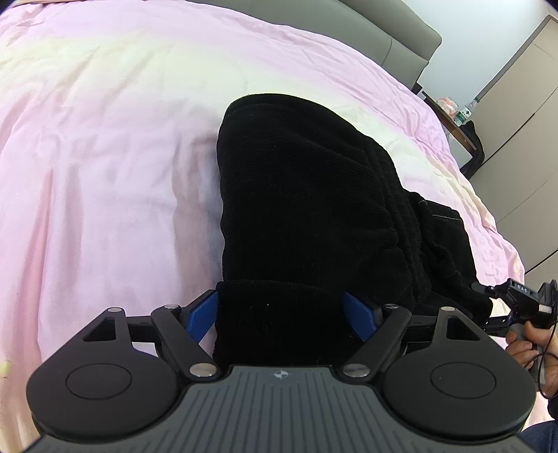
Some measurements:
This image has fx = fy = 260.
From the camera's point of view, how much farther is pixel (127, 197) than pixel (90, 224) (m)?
0.029
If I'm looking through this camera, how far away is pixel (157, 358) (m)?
0.062
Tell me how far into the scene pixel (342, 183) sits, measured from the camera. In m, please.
0.174
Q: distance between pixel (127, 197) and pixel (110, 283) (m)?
0.068
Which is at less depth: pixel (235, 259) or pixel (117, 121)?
pixel (235, 259)
